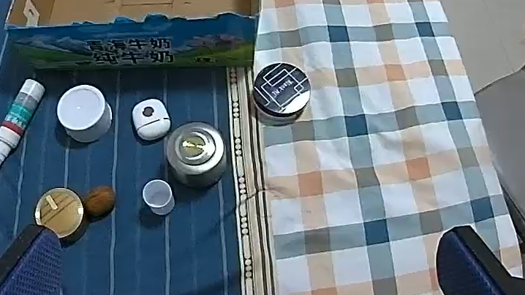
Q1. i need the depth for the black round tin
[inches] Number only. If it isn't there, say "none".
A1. 22.0

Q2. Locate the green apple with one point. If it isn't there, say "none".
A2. none

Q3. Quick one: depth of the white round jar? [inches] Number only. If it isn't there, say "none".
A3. 20.8

